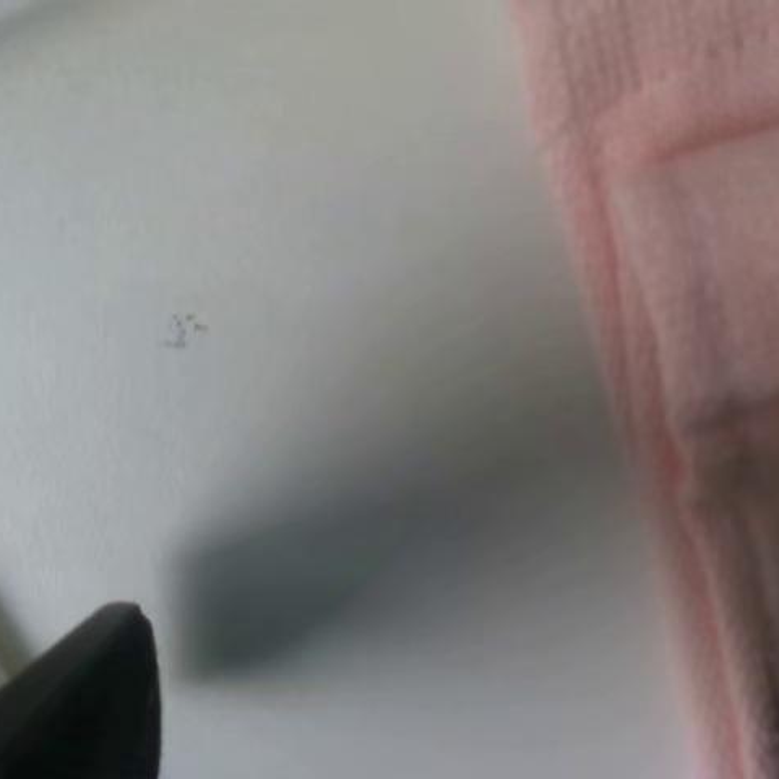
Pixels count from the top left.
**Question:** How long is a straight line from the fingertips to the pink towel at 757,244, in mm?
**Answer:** 59 mm

